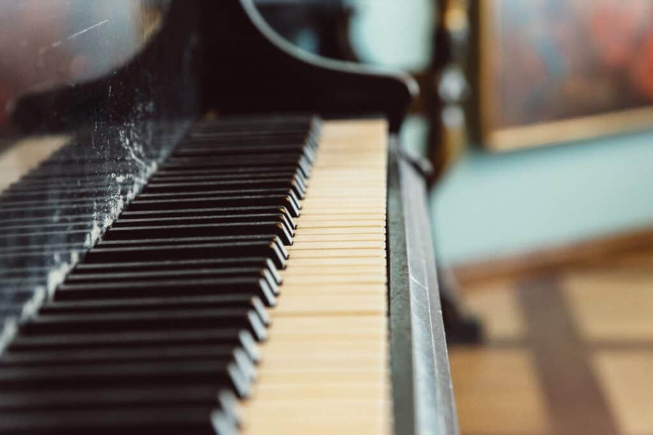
### Length of the black piano key at pixel (138,341) (longest side)?
A) 19.8 centimetres
B) 6.4 centimetres
C) 9.3 centimetres
D) 13.6 centimetres
C

### Give me the depth of the black piano key at pixel (138,341).
A) 43.7 centimetres
B) 29.7 centimetres
A

